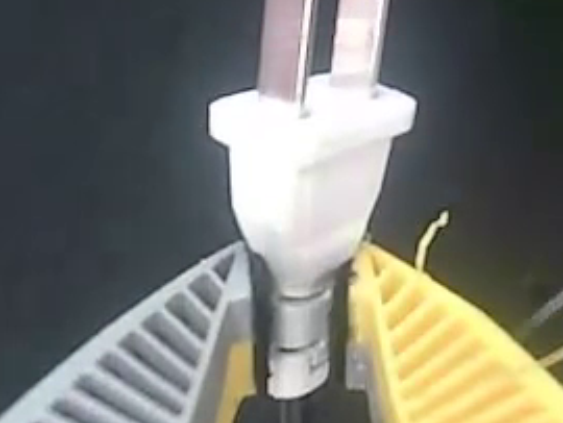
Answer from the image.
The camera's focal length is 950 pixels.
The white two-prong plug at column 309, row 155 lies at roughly 11.8 centimeters from the camera.
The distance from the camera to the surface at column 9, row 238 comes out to 20.6 centimeters.
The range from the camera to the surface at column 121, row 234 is 20.2 centimeters.
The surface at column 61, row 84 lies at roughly 19.2 centimeters from the camera.
